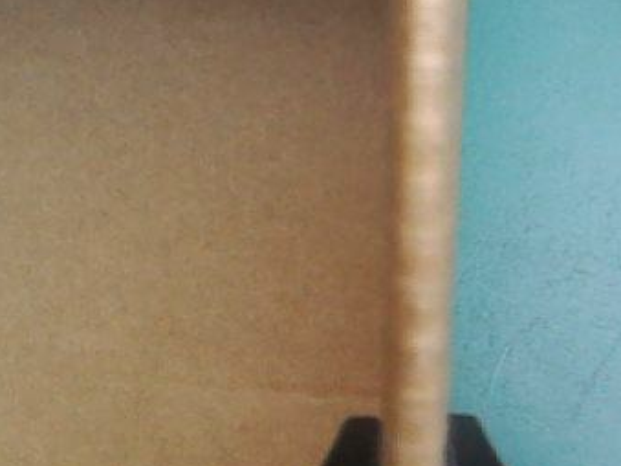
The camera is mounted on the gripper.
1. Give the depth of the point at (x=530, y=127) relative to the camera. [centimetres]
about 46.8 cm
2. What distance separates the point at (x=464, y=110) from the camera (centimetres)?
about 48.2 cm
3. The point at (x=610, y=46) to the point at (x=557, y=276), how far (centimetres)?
about 13.5 cm
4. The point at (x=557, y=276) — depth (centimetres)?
about 43.1 cm
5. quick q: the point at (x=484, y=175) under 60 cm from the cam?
yes
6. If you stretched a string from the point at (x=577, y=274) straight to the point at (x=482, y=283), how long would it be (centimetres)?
about 4.6 cm
